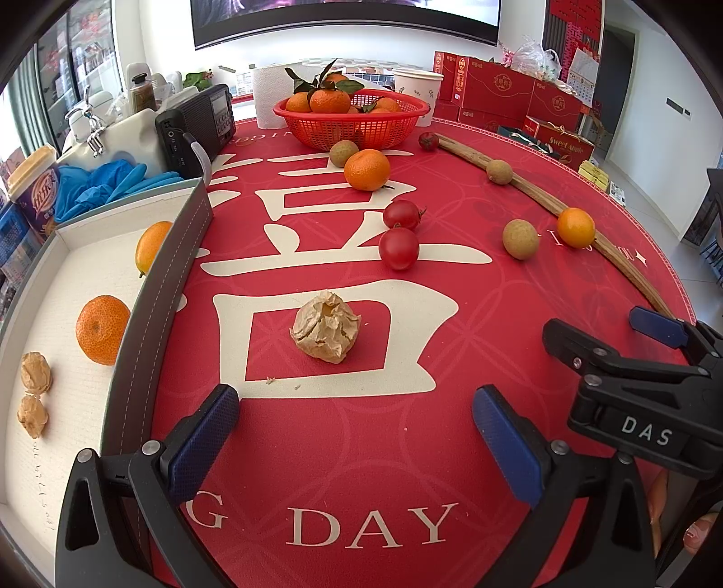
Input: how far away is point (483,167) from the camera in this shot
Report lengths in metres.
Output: about 0.243 metres
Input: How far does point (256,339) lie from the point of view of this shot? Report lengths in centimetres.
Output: about 13.1 centimetres
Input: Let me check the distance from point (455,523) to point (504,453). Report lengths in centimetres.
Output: about 4.0 centimetres
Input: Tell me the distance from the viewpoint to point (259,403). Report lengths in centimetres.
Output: about 11.2 centimetres
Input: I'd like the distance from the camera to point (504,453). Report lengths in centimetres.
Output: about 7.3 centimetres
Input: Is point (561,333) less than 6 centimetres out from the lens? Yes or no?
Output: no
